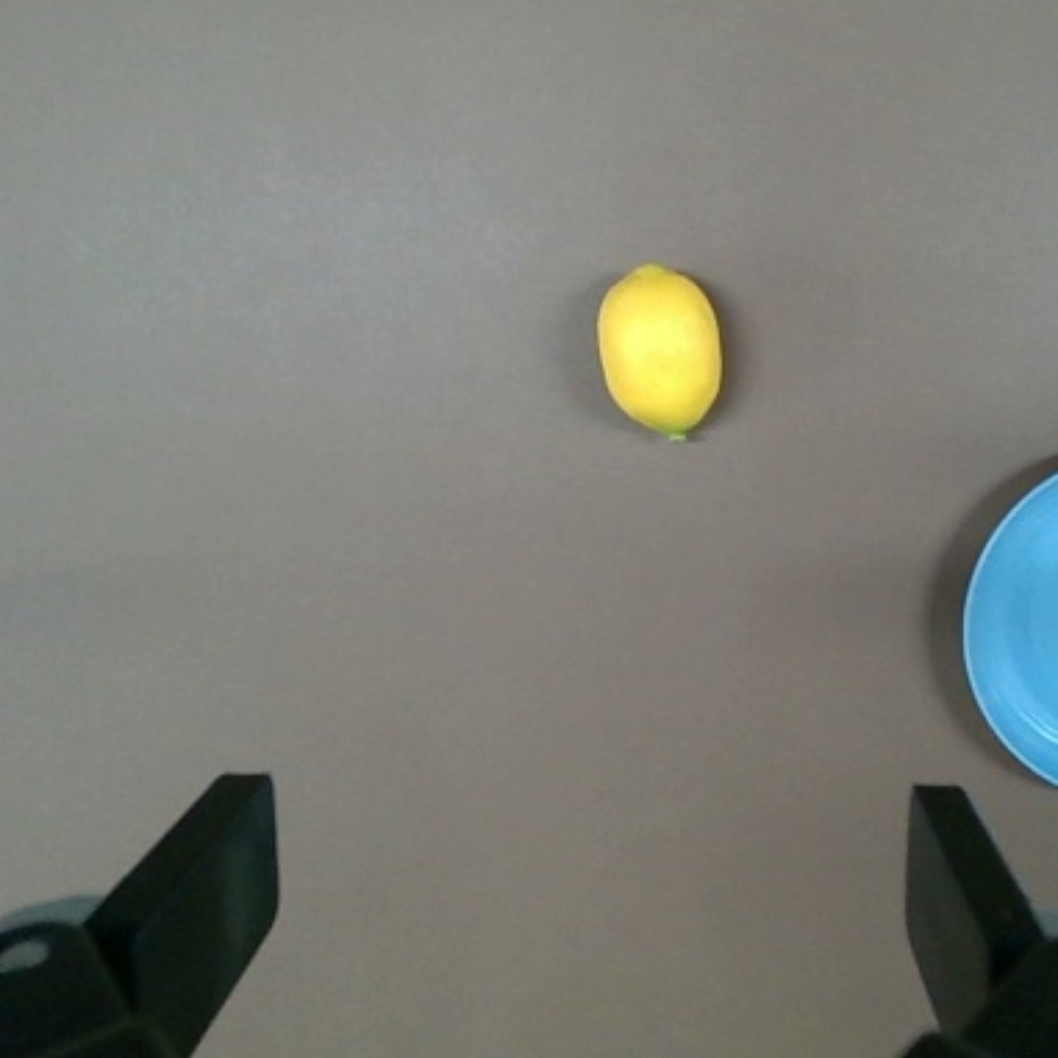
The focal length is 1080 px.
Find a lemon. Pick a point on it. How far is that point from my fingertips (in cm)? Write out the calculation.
Where the fingertips would meet: at (593, 838), depth ~ 16.4 cm
Lemon: at (656, 320), depth ~ 54.6 cm
Ahead = object depth - fingertip depth = 54.6 - 16.4 = 38.2 cm
Right of the fingertips ~ 0.8 cm
Down from the fingertips ~ -11.8 cm
Straight-line distance = sqrt(ahead**2 + right**2 + down**2) = sqrt(38.2**2 + 0.8**2 + (-11.8)**2) = 40.0 cm
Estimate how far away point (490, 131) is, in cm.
59.7
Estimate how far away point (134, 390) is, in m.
0.617
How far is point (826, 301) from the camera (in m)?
0.598
